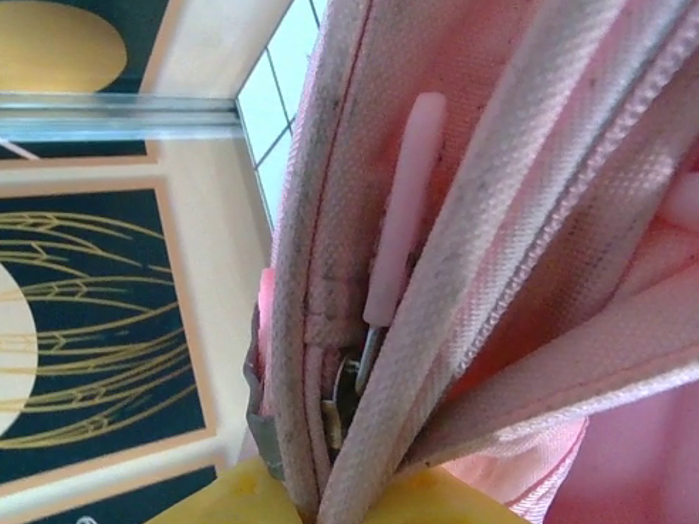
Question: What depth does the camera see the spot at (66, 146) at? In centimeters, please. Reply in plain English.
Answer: Relative to the camera, the spot at (66, 146) sits at a depth of 66.2 centimeters.

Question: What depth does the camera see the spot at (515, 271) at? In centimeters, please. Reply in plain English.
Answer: Relative to the camera, the spot at (515, 271) sits at a depth of 7.1 centimeters.

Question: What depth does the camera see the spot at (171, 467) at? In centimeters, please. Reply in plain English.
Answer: Relative to the camera, the spot at (171, 467) sits at a depth of 61.5 centimeters.

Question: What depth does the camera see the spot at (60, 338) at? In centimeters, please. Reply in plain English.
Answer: Relative to the camera, the spot at (60, 338) sits at a depth of 59.8 centimeters.

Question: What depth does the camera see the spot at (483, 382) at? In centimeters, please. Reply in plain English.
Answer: Relative to the camera, the spot at (483, 382) sits at a depth of 7.8 centimeters.

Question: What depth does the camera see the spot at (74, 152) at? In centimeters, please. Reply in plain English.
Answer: Relative to the camera, the spot at (74, 152) sits at a depth of 66.5 centimeters.

